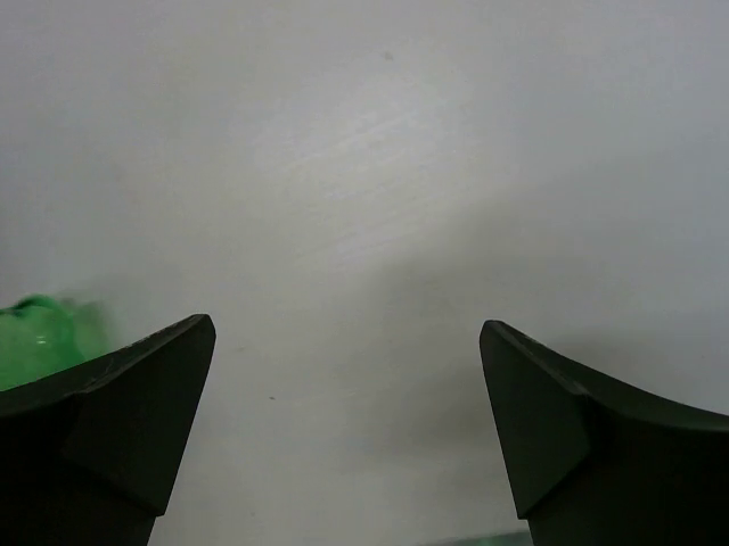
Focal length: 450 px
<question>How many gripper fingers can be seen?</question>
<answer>There are two gripper fingers in view.</answer>
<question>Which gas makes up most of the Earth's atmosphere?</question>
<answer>Nitrogen</answer>
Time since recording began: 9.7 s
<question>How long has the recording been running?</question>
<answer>9.7 seconds</answer>
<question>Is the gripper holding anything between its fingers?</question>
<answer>No, there is nothing between its fingers.</answer>
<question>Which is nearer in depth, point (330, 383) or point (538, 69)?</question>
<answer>point (538, 69)</answer>
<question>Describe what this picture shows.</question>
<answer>Two dark gripper fingers reach over a plain pale surface, with part of a shiny green object at the left edge and a sliver of something greenish-grey at the bottom.</answer>
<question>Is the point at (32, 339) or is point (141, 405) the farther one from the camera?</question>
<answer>point at (32, 339)</answer>
